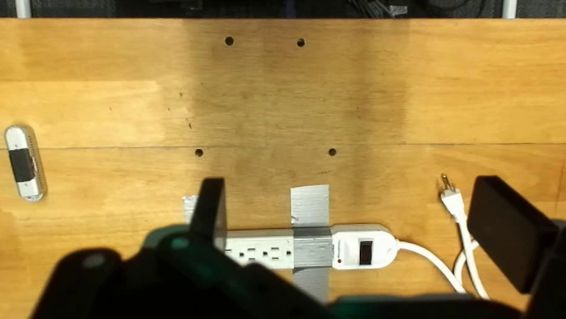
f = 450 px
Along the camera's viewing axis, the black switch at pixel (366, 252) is 53.8 cm out.
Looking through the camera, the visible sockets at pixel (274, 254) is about 54.2 cm away.
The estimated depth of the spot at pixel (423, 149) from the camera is 54.1 cm.
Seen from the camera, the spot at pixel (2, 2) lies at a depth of 130.7 cm.
